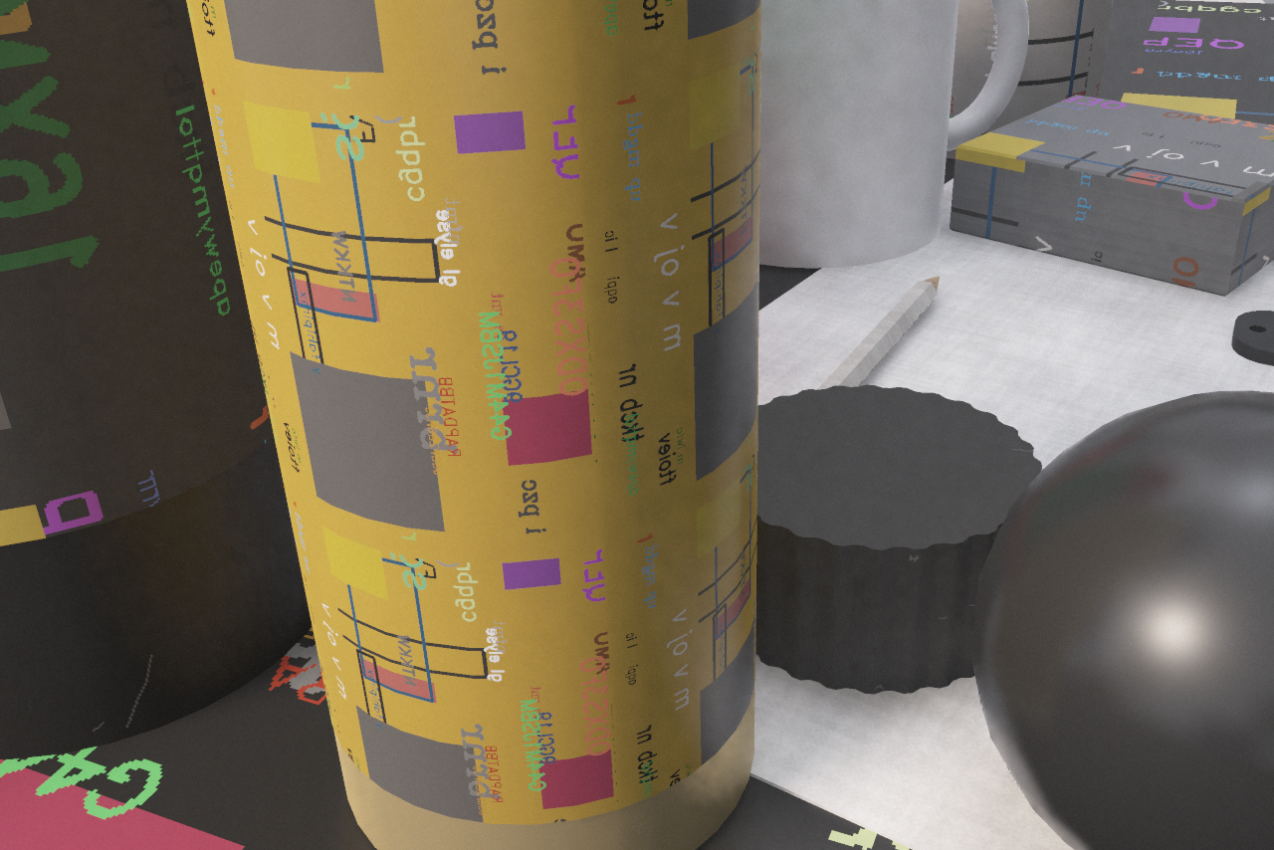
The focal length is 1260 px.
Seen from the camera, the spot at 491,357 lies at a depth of 13.3 centimetres.
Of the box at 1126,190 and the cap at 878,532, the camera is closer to the cap.
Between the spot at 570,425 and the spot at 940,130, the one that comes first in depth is the spot at 570,425.
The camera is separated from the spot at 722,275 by 14.4 centimetres.
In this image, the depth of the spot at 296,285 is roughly 13.6 centimetres.
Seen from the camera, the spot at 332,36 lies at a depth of 11.9 centimetres.
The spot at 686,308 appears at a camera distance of 14.0 centimetres.
